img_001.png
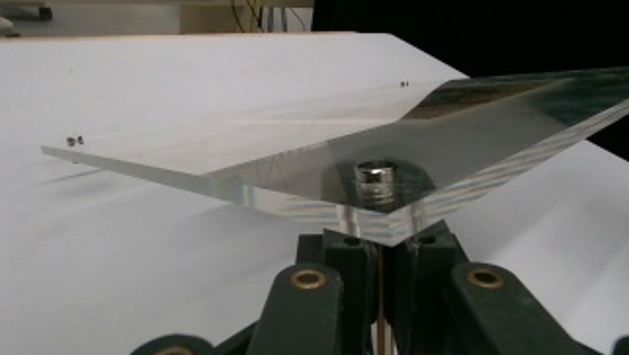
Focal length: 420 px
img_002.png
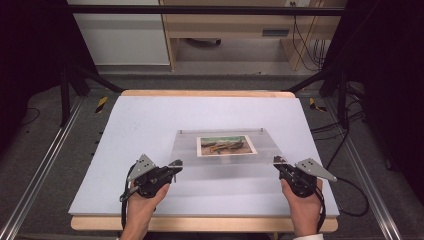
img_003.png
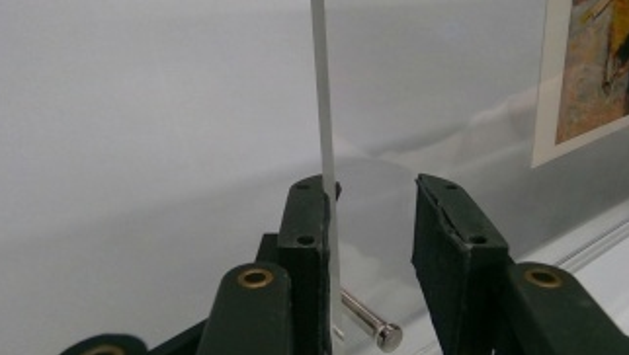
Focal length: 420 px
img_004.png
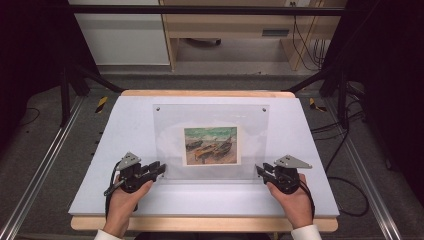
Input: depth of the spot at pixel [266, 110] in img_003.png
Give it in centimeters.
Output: 21.9 cm
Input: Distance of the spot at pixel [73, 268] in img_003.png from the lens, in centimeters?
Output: 14.2 cm
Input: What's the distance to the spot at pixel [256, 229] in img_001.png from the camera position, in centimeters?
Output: 25.1 cm
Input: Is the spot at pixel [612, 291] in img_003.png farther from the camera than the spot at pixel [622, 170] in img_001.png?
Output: No
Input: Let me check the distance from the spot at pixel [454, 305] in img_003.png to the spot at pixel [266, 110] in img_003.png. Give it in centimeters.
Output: 16.0 cm
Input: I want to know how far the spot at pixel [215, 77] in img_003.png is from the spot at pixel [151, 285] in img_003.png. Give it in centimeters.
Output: 12.3 cm
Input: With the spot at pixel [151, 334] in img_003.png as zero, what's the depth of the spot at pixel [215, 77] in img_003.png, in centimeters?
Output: 9.4 cm
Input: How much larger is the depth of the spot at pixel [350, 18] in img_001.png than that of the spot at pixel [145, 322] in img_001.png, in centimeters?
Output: 120.0 cm
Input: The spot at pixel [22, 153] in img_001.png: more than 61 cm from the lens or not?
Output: No
